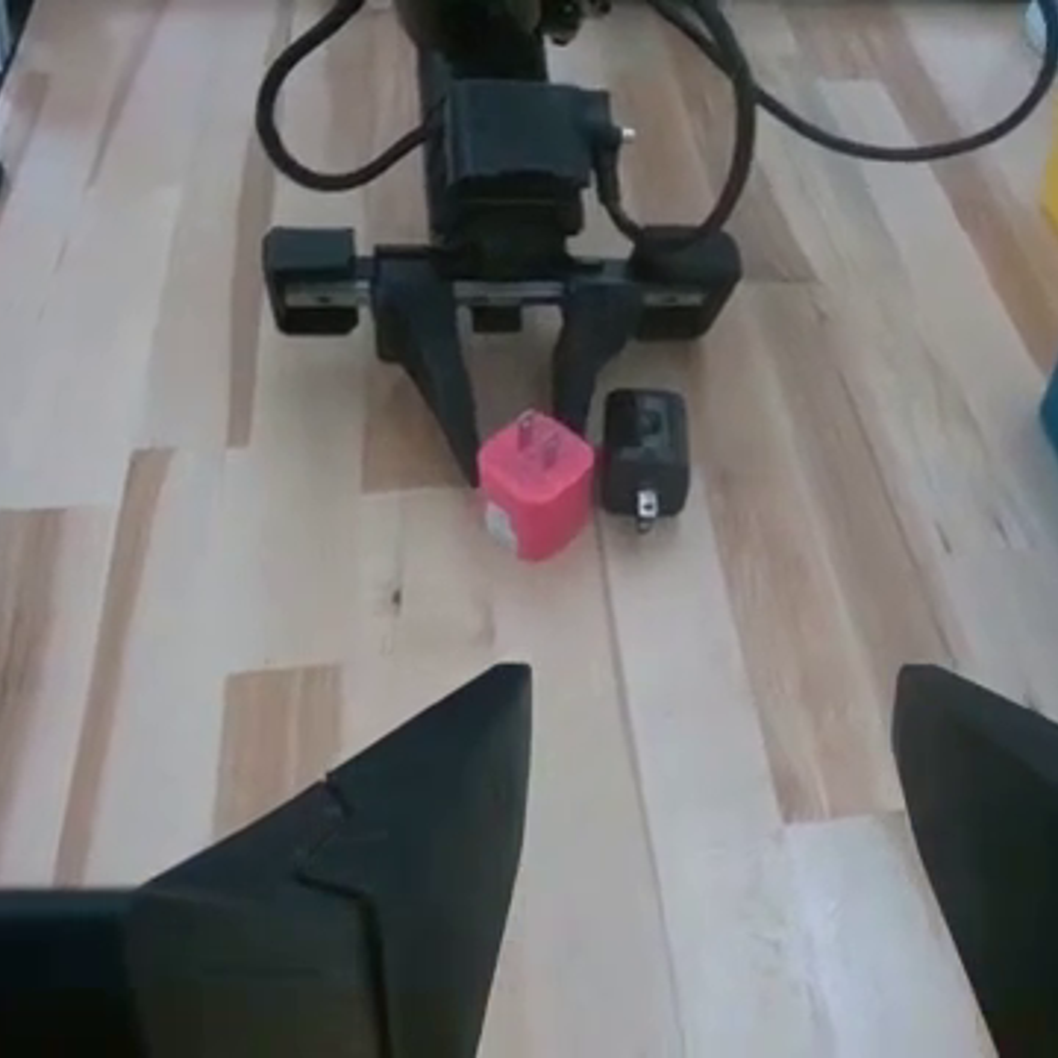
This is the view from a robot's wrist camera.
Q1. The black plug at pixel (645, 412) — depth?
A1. 36.2 centimetres.

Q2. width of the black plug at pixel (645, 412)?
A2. 3.1 centimetres.

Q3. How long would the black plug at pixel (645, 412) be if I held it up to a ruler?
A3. 5.3 centimetres.

